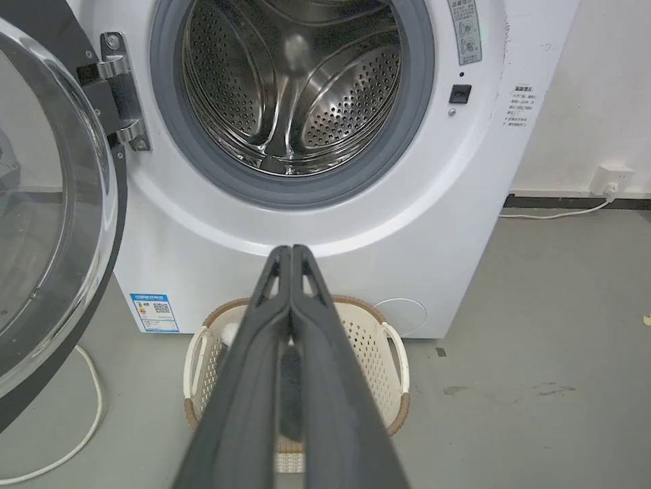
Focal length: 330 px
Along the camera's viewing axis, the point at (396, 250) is 518 millimetres out.
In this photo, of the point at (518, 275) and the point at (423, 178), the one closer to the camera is the point at (423, 178).
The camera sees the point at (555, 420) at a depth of 579 millimetres.
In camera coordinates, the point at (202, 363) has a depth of 479 millimetres.
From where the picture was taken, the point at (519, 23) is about 341 millimetres away.
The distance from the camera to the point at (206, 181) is 455 millimetres.
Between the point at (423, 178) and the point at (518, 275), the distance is 556 millimetres.
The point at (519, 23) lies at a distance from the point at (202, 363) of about 576 millimetres.
